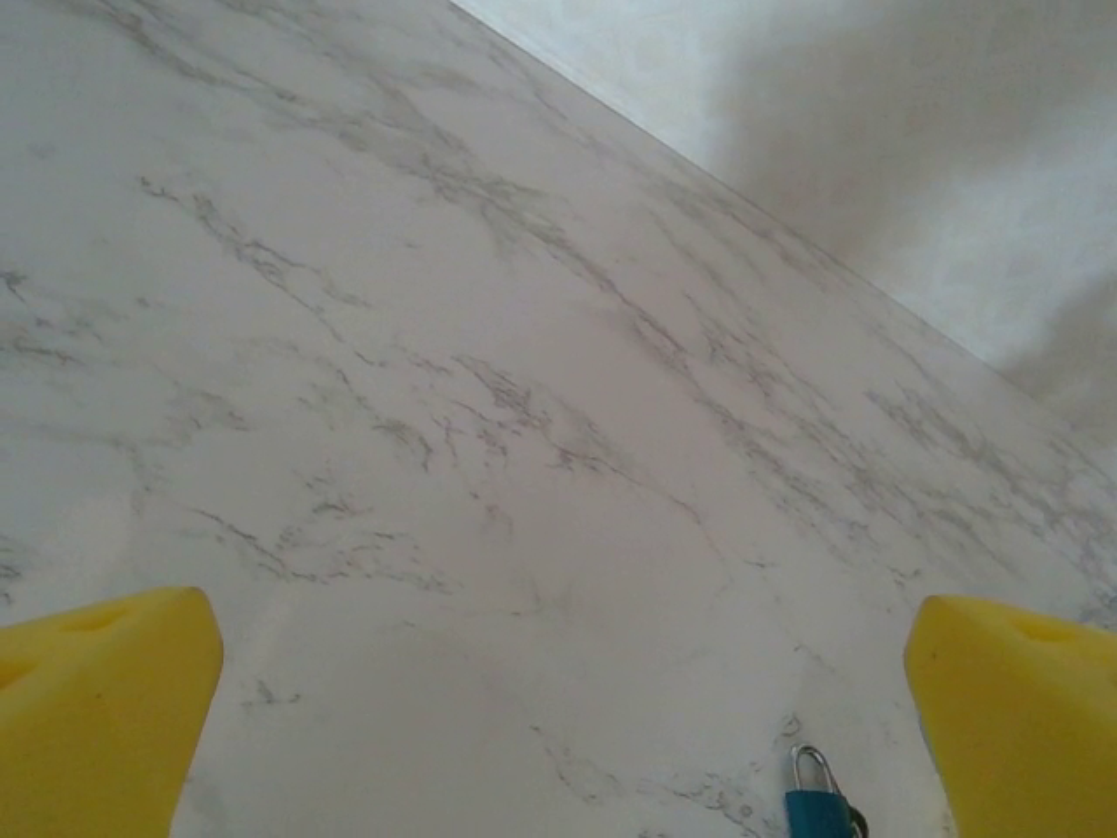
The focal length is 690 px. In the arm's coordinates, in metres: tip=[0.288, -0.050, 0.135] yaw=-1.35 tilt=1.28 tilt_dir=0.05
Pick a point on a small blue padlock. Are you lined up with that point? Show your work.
Small blue padlock: pixel (821, 812)
Going straight down, the gripper lands at: (321, 801)
Gap right in the picture: about 0.172 m
Gap up in the picture: about 0.014 m
Picture right, in the arm's axes = (cos(yaw), sin(yaw)) = (cos(-1.35), sin(-1.35)) = (0.219, -0.976)
Picture up, in the arm's axes = (-sin(yaw), cos(yaw)) = (0.976, 0.219)
Move = gap right * picture right + gap up * picture up = 0.172 * (0.219, -0.976) + 0.014 * (0.976, 0.219) = (0.051, -0.165) m
New position = tip + move = (0.288, -0.050) + (0.051, -0.165) = (0.339, -0.215) m
Distance to move = sqrt(0.051^2 + (-0.165)^2) = 0.173 m
Lined up (within 0.02 m)? 0.173 >= 0.02, so no
